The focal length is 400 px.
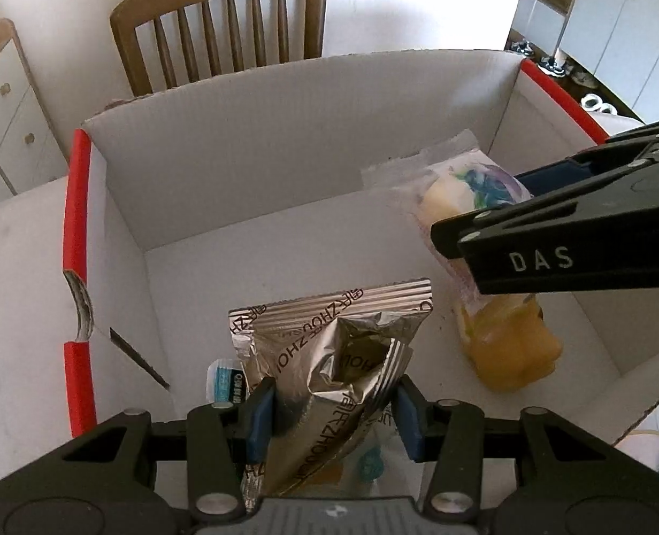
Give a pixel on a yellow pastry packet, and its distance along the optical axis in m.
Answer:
[516,351], 0.173 m

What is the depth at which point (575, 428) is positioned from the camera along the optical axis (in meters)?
0.077

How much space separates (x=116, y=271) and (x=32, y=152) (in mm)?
770

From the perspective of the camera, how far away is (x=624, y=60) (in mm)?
1571

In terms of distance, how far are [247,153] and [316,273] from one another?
8.5 cm

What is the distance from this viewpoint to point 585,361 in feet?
0.716

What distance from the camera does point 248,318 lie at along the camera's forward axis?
15.4 centimetres

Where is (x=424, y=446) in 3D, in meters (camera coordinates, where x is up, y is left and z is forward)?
(-0.046, -0.025, 0.094)

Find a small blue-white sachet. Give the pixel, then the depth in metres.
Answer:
[224, 383], 0.193 metres

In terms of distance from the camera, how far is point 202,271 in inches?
9.72

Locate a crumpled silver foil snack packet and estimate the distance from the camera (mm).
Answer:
(334, 356), 134 mm

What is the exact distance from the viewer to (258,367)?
14.6 centimetres

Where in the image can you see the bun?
(462, 191)

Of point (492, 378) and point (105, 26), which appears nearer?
point (492, 378)

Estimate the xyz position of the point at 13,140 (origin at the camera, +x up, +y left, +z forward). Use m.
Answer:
(0.261, 0.618, 0.574)

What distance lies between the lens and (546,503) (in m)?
0.052

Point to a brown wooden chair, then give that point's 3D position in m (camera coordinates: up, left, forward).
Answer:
(227, 20), at (0.547, 0.223, 0.739)

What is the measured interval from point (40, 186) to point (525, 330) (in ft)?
1.286

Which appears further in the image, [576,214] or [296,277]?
[296,277]

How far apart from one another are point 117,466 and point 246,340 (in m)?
0.089

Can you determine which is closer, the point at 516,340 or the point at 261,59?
the point at 516,340

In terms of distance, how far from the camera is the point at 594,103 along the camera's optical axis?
73.20 inches
